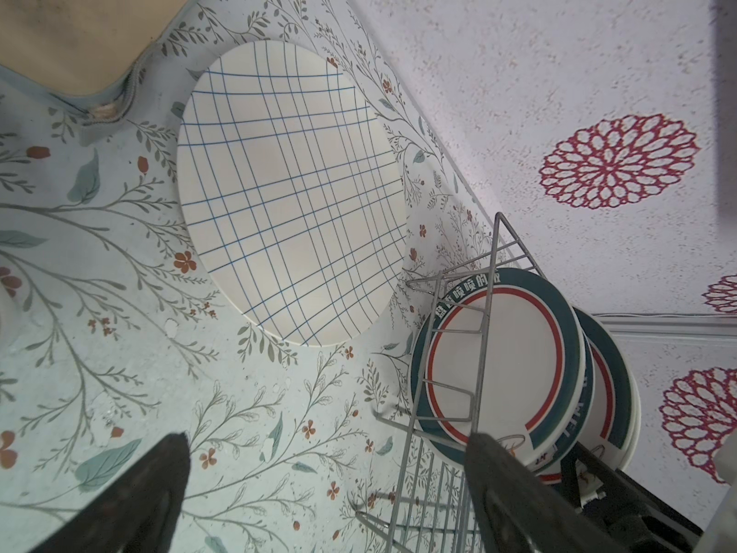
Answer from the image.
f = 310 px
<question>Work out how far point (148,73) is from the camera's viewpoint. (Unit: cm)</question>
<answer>18.9</answer>
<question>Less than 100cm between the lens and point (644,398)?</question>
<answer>yes</answer>
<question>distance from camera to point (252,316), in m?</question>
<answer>0.219</answer>
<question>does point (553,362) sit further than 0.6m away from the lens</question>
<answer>no</answer>
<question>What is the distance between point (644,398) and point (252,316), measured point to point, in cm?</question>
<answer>88.0</answer>
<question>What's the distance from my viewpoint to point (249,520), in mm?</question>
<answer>218</answer>
